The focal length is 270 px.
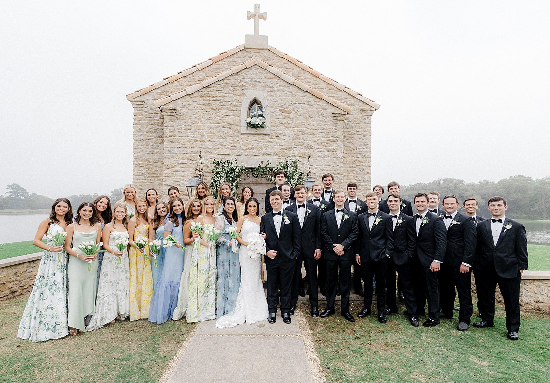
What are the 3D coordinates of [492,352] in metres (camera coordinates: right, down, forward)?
(2.89, 2.14, 3.55)

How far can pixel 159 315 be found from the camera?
4223 mm

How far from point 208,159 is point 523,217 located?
16.5 meters

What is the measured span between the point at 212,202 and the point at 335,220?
2059 mm

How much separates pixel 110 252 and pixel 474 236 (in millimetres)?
5615

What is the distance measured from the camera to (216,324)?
406cm

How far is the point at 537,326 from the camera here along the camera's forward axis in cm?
435

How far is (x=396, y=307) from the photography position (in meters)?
4.64

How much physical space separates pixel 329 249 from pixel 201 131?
19.1 ft

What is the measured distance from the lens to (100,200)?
4.36 m

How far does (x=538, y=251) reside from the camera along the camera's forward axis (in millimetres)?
9992

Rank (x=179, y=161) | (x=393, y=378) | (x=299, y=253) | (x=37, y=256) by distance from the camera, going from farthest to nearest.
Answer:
(x=179, y=161) → (x=37, y=256) → (x=299, y=253) → (x=393, y=378)

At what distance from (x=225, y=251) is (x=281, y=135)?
5.12 metres

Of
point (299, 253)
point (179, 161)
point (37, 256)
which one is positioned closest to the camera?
point (299, 253)

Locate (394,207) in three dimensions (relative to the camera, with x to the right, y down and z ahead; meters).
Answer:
(1.98, 0.27, 4.41)

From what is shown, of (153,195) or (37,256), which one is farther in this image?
(37,256)

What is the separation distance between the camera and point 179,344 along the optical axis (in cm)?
366

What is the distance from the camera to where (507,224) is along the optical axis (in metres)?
3.95

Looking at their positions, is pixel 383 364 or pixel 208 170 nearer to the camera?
pixel 383 364

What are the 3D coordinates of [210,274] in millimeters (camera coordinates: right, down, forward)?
(-1045, 1344, 4312)

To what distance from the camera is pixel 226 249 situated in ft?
14.5

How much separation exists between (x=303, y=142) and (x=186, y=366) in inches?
271

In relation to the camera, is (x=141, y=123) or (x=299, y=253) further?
(x=141, y=123)
